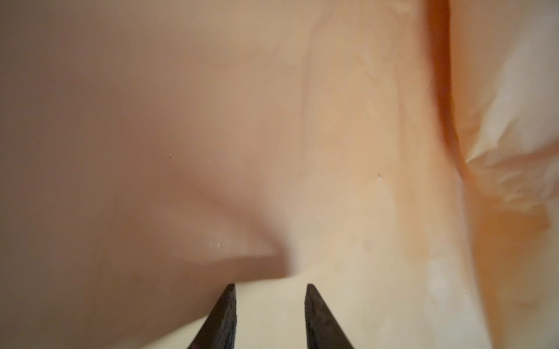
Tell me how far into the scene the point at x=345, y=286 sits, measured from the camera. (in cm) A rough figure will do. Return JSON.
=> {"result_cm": 13}
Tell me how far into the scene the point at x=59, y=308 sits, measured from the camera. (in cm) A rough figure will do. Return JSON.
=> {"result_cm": 7}
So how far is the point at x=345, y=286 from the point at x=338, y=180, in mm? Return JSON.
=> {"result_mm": 71}
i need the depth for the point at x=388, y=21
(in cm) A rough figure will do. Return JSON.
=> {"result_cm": 10}
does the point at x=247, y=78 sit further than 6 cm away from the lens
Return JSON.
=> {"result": true}
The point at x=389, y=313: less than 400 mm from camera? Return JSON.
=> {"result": true}
